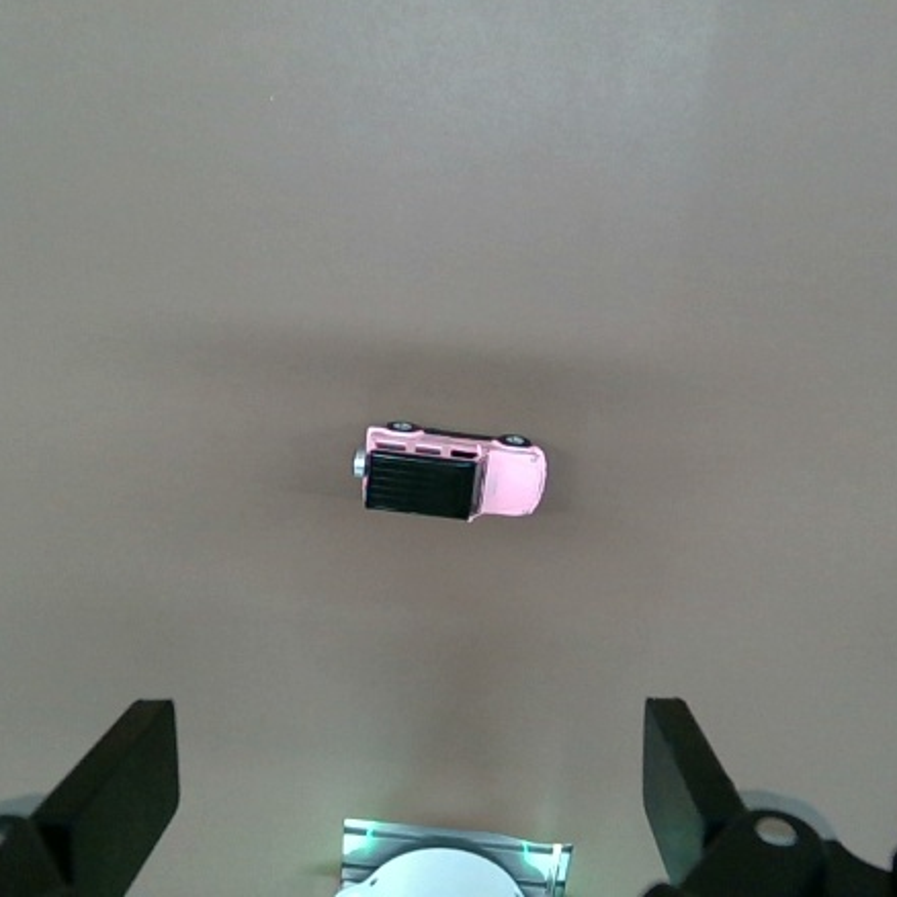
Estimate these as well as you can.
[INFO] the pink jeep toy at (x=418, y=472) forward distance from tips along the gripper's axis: 359 millimetres
